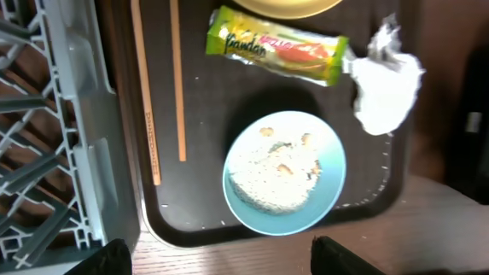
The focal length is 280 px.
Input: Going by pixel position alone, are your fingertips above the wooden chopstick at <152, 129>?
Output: No.
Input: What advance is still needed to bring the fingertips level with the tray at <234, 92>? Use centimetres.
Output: About 20.2 cm.
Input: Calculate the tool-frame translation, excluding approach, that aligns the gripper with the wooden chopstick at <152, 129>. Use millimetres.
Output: Left by 62 mm and down by 24 mm.
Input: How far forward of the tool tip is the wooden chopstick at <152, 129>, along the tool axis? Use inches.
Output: About 7.0 in.
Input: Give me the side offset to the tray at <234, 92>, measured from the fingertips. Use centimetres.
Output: Right by 1.7 cm.
